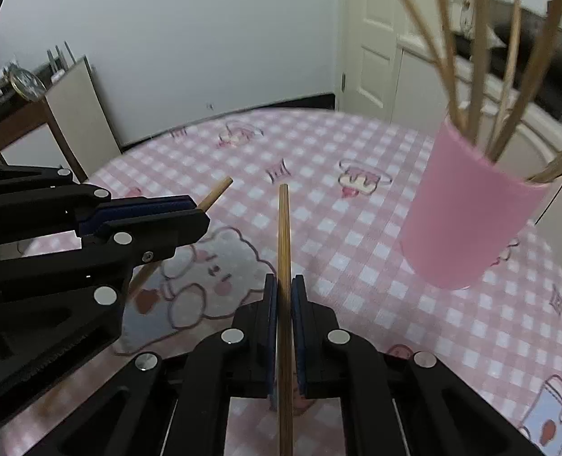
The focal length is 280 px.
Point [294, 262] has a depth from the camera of 0.20m.
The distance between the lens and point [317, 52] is 1.39m.
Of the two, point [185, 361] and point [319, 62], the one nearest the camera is point [185, 361].
